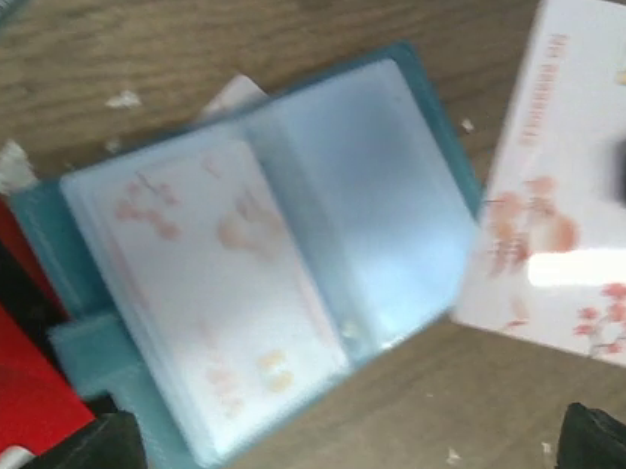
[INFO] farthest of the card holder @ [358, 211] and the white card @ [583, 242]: the card holder
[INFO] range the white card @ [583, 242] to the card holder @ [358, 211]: 9 cm
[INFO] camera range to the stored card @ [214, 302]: 19 cm
